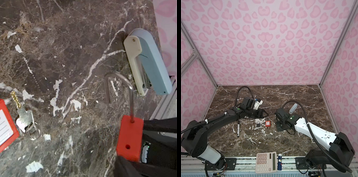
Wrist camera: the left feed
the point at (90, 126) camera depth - 0.333 m
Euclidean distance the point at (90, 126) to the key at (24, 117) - 0.141 m
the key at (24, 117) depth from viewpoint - 0.222 m
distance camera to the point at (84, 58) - 0.312 m
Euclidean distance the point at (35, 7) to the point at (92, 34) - 0.131 m
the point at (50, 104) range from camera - 0.258 m
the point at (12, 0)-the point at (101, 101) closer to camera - The point at (12, 0)
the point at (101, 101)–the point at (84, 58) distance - 0.088 m
